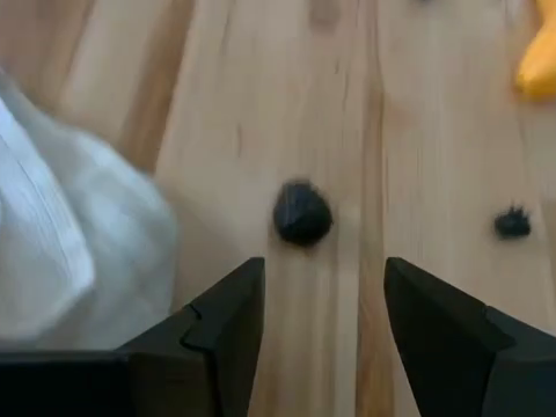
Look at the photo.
- Euclidean the round matte berry near (304,214)–the spot at (459,174): 91 mm.
- measured distance the spot at (293,290) to the spot at (222,160): 63 mm.
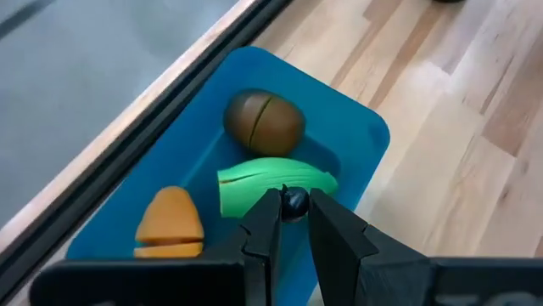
- Euclidean the spot at (329,198)–the kiwi near (264,121): 119 mm.
- measured distance the small berry near (295,201) to the spot at (452,28): 327 mm.
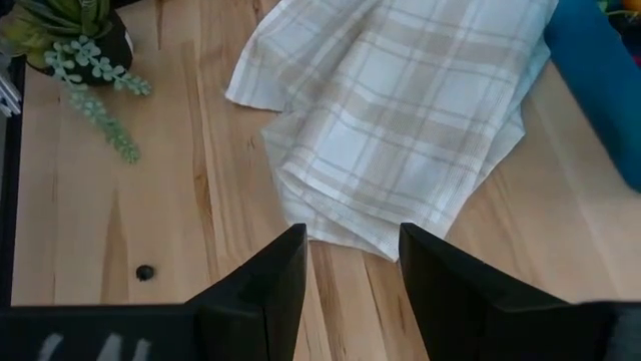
- Euclidean the spot at (228,47)–the white checked cloth near (402,119): 213 mm.
- measured distance the spot at (64,243) to the spot at (457,243): 387 mm.
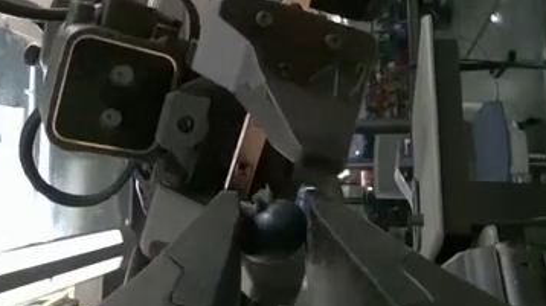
- Euclidean the dark berry near (270,227)–the spot at (447,250): 870 mm.
- measured distance the spot at (514,245) to the spot at (481,218): 490 mm.
